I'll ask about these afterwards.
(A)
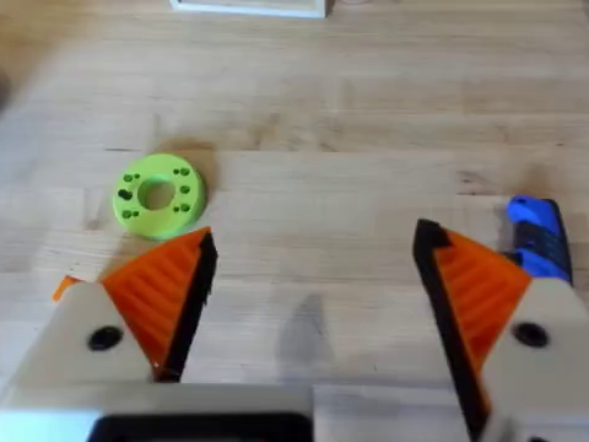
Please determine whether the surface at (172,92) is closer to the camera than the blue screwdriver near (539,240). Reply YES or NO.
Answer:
NO
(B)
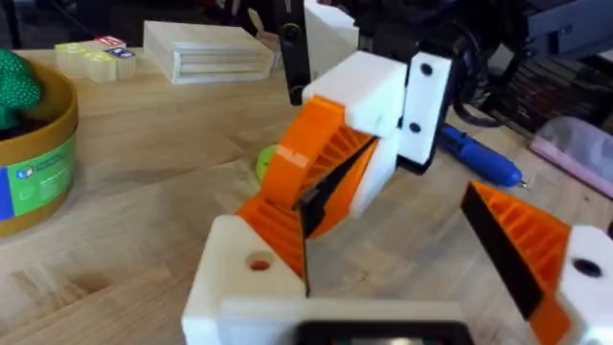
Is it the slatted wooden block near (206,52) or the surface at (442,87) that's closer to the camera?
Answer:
The surface at (442,87)
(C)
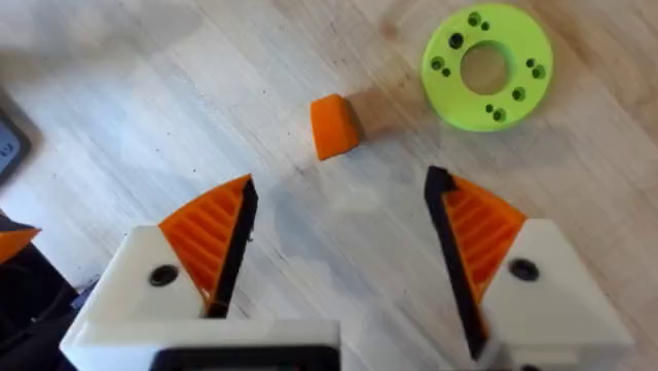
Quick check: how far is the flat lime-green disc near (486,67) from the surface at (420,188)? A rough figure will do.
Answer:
10 centimetres
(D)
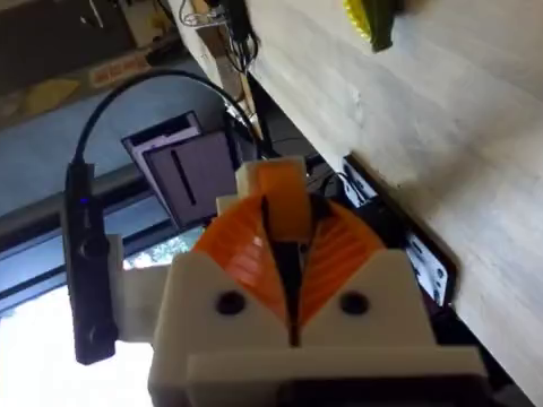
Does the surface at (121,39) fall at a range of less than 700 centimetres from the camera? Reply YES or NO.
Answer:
YES
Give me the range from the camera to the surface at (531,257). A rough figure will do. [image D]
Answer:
28 centimetres
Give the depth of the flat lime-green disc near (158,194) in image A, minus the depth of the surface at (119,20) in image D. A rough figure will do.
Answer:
-272 centimetres
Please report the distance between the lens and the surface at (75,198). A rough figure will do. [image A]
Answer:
48 centimetres
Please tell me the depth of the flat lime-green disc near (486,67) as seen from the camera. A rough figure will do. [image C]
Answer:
28 centimetres
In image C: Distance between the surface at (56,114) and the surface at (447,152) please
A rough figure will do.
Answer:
34 centimetres
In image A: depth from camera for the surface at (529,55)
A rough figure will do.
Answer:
49 centimetres
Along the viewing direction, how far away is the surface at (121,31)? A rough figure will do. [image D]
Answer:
320 centimetres
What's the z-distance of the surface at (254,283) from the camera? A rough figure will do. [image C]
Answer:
33 centimetres
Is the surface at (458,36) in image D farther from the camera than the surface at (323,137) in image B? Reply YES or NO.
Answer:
YES
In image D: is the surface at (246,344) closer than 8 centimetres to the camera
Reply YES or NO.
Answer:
NO
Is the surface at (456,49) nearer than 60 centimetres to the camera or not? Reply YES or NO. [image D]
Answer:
YES
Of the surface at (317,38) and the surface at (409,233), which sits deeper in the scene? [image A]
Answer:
The surface at (317,38)
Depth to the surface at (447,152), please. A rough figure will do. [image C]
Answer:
30 centimetres
